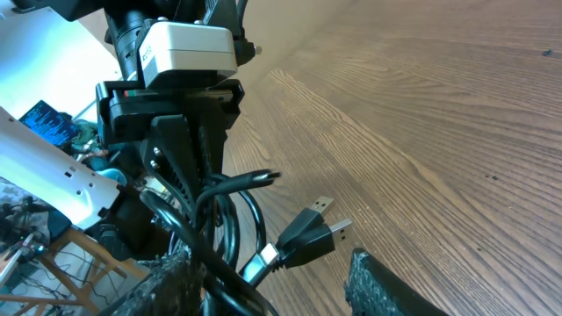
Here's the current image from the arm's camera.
The lateral shift required before the jaws line up with the black USB plug near (x=314, y=242) is 18 mm to the right.
The fingertips would come level with the black USB plug near (x=314, y=242) after a forward move of 43 mm.
